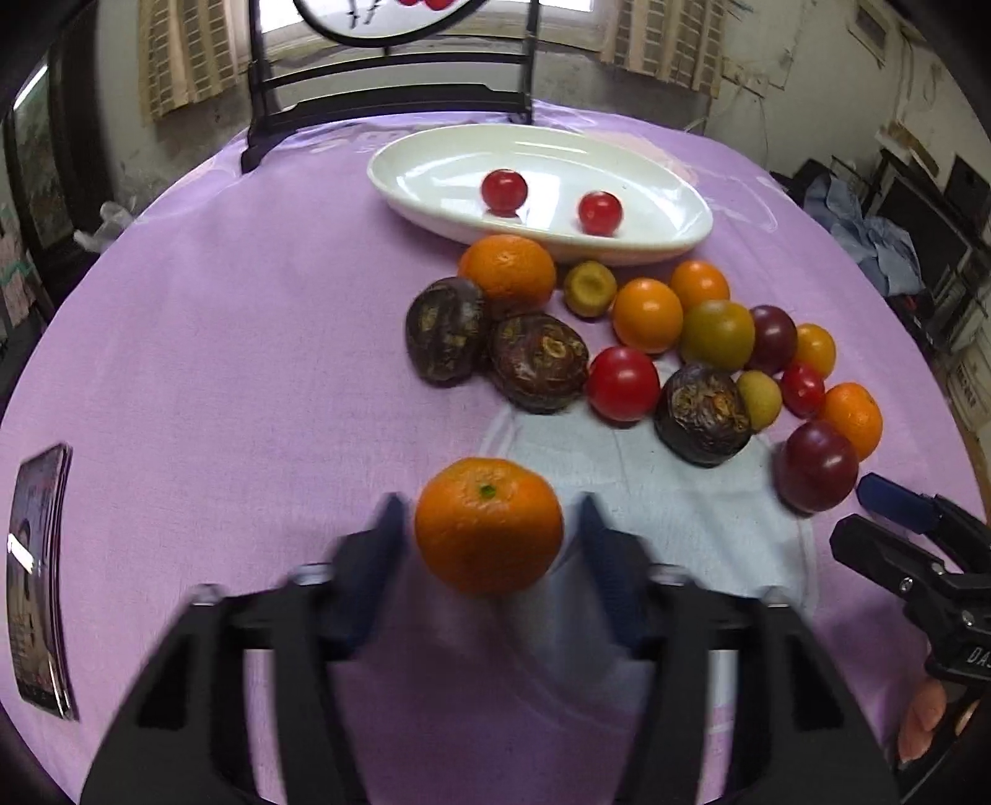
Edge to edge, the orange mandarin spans 4.2 centimeters.
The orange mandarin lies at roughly 9.5 centimeters from the camera.
